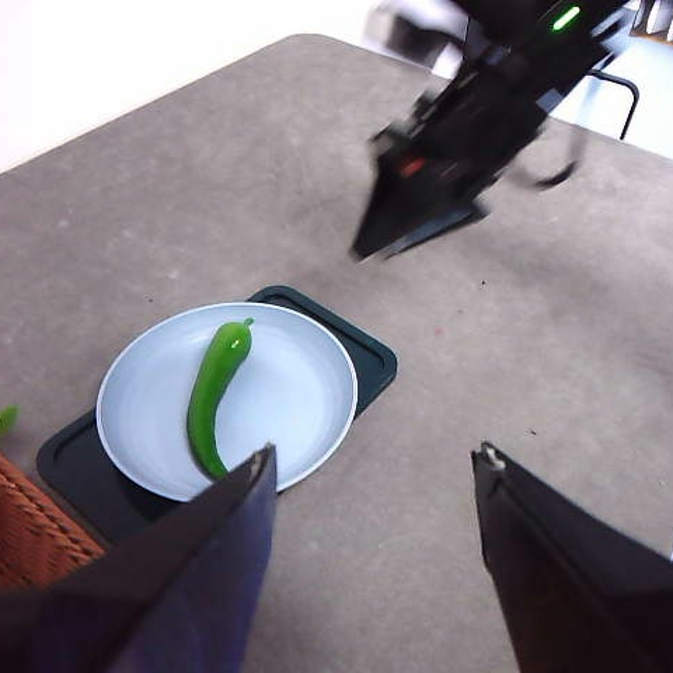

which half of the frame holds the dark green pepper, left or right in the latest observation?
left
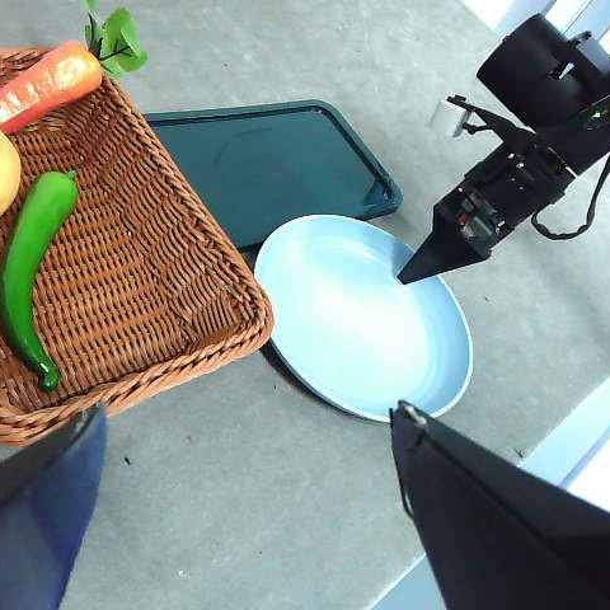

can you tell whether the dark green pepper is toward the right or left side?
left
